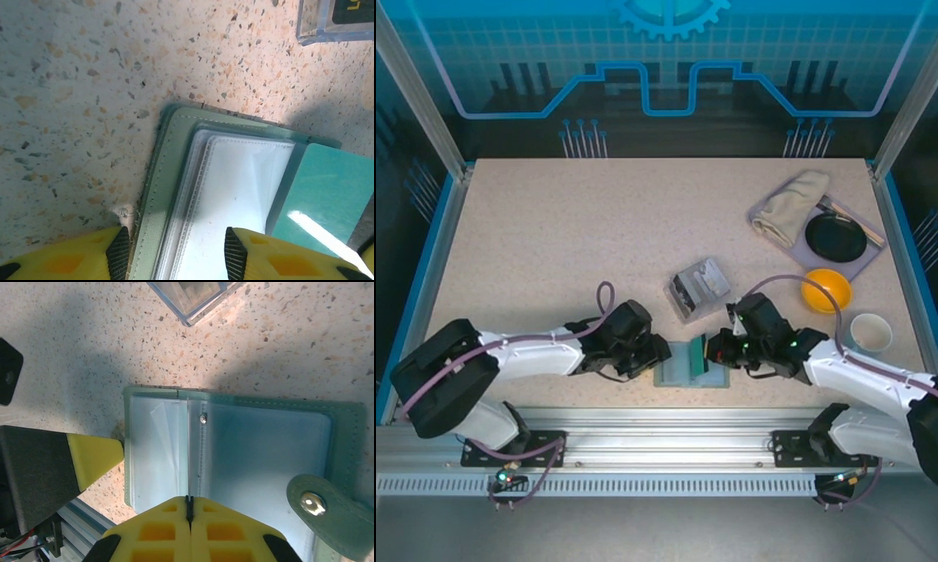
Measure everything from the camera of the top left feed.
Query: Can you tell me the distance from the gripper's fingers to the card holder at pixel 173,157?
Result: I'd put it at 0.032 m.
